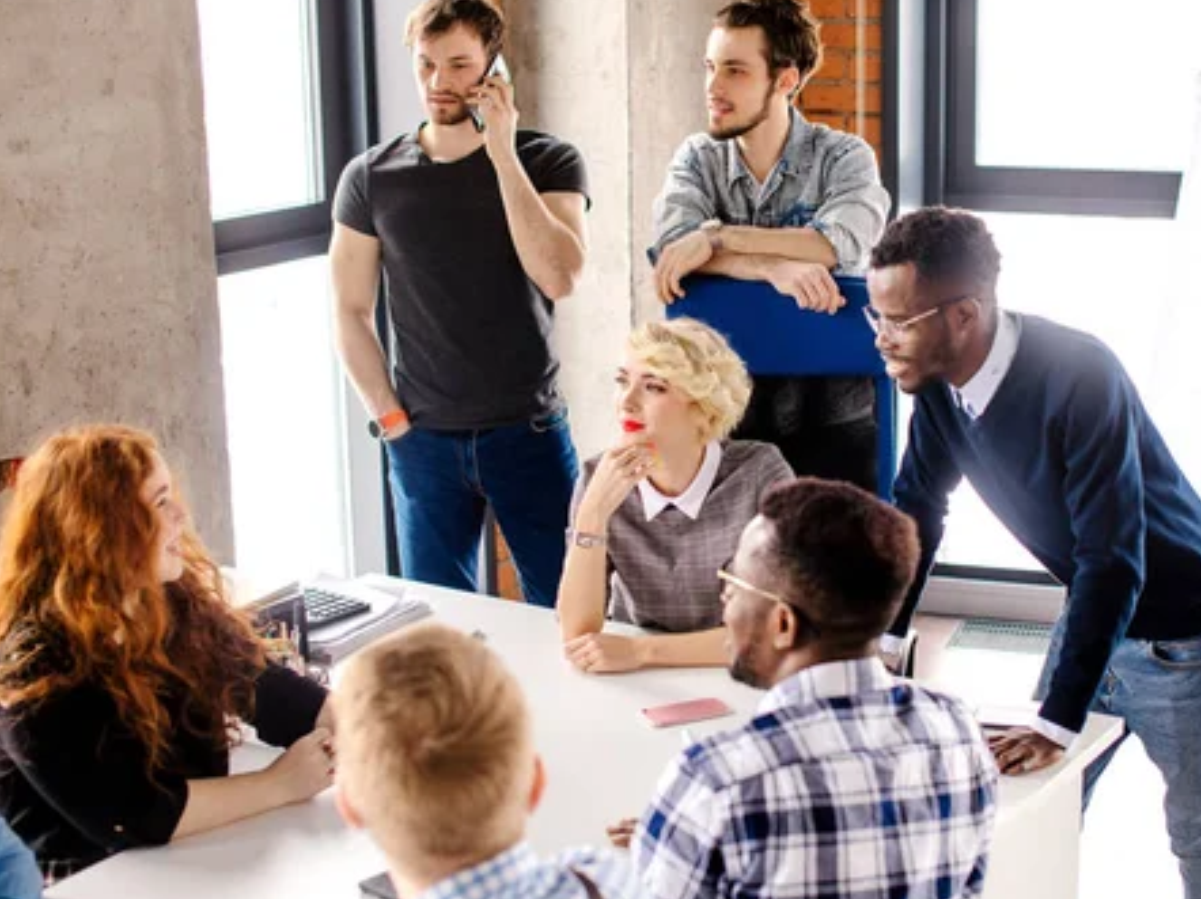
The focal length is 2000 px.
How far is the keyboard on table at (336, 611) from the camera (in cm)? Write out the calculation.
Endpoints: (306, 621), (371, 604)
Physical span ~ 11.8 cm
Apparent span = sqrt((371 - 306)**2 + (621 - 604)**2) = 67 px
Depth = focal length * physical span / apparent span = 2000 * 11.8 / 67 = 352.2 cm
